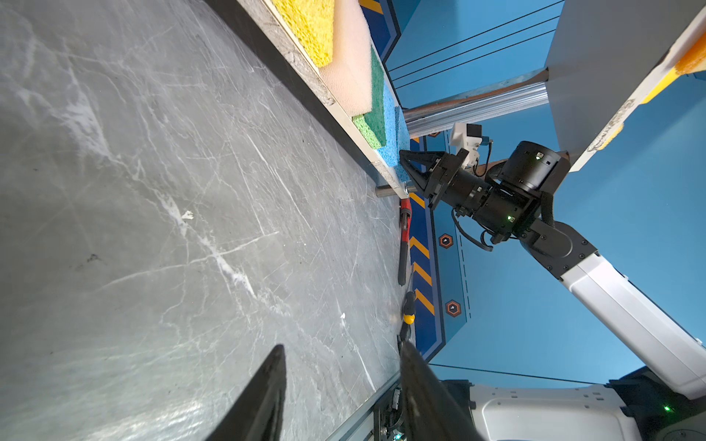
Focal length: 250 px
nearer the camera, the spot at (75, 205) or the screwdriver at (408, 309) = The spot at (75, 205).
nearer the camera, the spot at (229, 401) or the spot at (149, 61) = The spot at (149, 61).
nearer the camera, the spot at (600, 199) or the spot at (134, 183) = The spot at (134, 183).
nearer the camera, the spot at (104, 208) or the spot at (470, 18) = The spot at (104, 208).
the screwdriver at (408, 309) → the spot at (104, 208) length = 59.3 cm.
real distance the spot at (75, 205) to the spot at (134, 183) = 2.8 cm.
